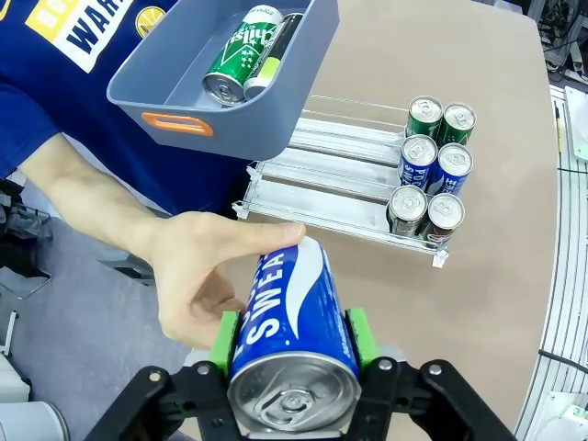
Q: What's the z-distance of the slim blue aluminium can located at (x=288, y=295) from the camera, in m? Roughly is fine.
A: around 0.13 m
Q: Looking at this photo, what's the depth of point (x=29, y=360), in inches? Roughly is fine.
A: around 65 in
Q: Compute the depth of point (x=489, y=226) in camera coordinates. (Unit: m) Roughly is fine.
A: around 0.51 m
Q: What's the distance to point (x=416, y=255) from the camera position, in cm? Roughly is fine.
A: around 53 cm
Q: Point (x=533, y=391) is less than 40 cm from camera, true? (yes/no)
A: no
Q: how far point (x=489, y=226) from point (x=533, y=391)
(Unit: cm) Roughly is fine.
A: around 39 cm
